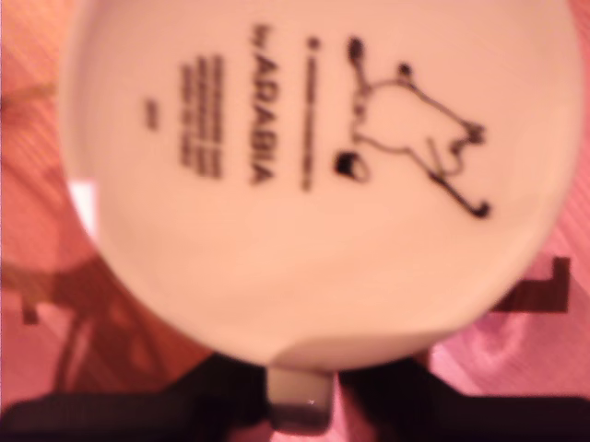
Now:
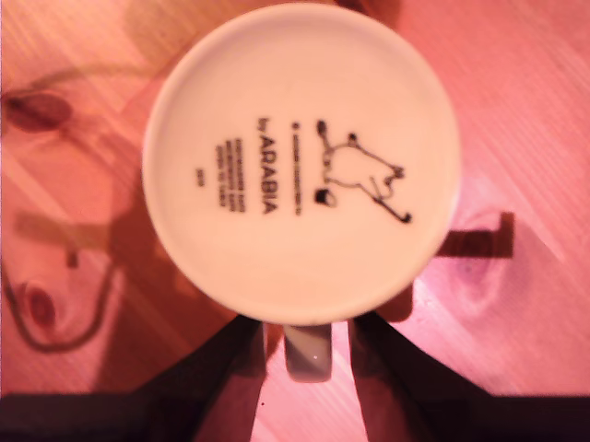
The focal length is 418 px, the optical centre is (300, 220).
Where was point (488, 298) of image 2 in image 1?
[507, 350]
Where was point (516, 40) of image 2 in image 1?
hidden
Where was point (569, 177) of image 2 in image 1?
out of view
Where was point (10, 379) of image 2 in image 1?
out of view
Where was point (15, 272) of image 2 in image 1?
out of view
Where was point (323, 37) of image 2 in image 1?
out of view
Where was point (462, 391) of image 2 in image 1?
on the gripper
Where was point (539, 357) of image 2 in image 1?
hidden
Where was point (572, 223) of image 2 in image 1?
out of view
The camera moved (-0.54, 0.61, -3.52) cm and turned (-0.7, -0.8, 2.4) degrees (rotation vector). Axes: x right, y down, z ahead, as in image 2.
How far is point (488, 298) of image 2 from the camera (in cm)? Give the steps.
In image 1: (507, 350)
Lens distortion: small
Without the rotation = (507, 350) rotated by (0.7, 0.8, -2.4) degrees = (519, 336)
Disparity in y = 336 - 298 = 38 px
Pixels from centre = 336 - 220 = 116 px
Depth = (focal length * move down - pixels from centre * move ahead) / disparity = (418 * 0.61 - 116 * (-3.52)) / 38 = (254.98 - (-408.32)) / 38 = 663.3 / 38 = 17.5 cm
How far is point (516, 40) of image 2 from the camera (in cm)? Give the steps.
In image 1: hidden, so can't triangulate
Depth ≈ 16.1 cm
